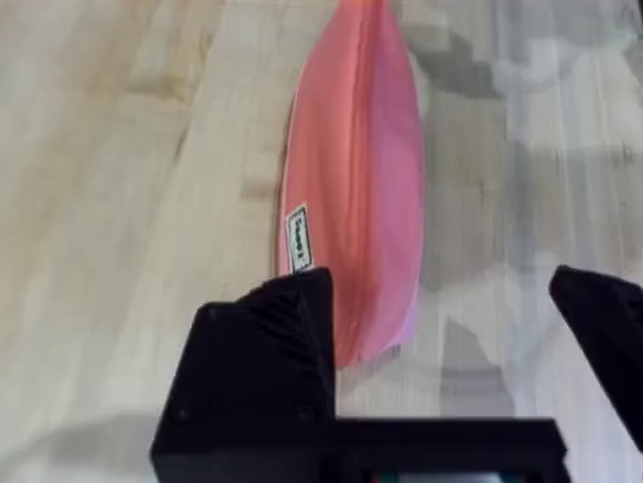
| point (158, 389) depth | 10.3 in |
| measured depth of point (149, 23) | 14.0 in |
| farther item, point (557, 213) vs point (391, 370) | Point (557, 213) |
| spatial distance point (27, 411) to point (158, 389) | 2.5 in |
